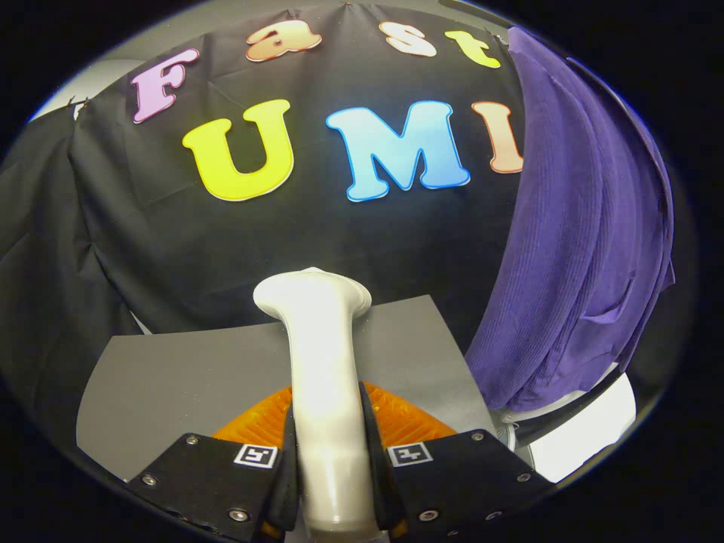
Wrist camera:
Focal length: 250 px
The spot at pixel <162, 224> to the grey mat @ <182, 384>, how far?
55.8 centimetres
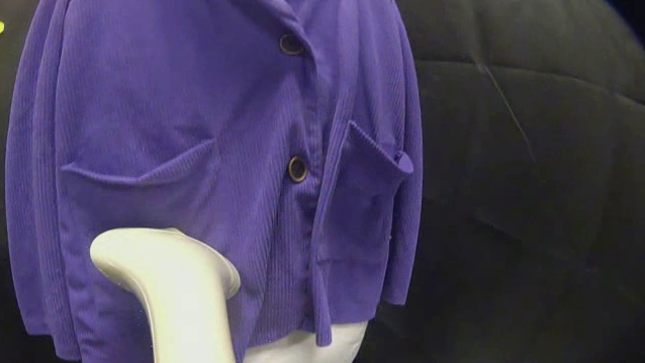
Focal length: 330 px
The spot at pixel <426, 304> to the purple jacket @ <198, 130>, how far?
69.2 centimetres
